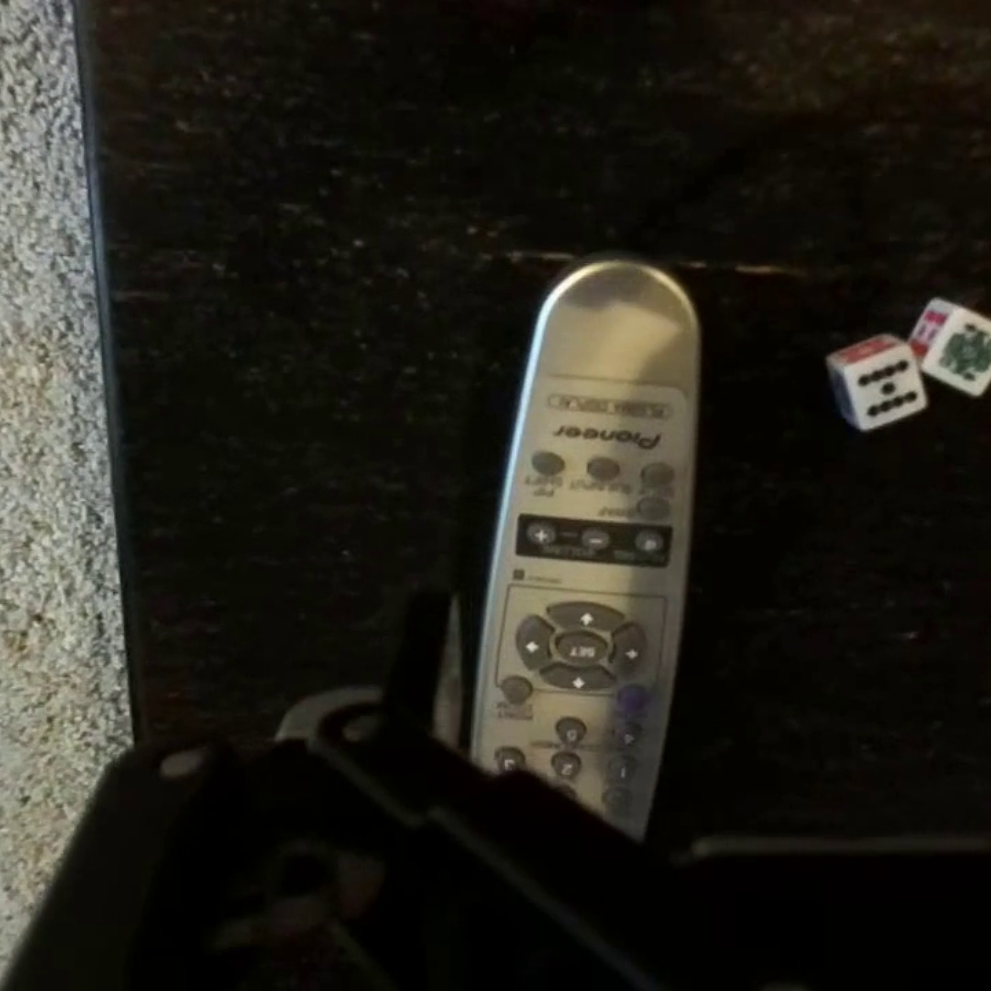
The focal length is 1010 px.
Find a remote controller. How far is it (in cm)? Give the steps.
Position in the image: (582, 610)
Endpoints: (496, 530), (689, 555)
Size in pixels = sqrt((689 - 496)**2 + (555 - 530)**2) = 195 px
True size ~ 4.4 cm
Depth = focal length * true size / size in pixels = 1010 * 4.4 / 195 = 22.8 cm
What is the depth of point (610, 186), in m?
0.226
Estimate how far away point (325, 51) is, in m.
0.215
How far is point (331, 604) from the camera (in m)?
0.258
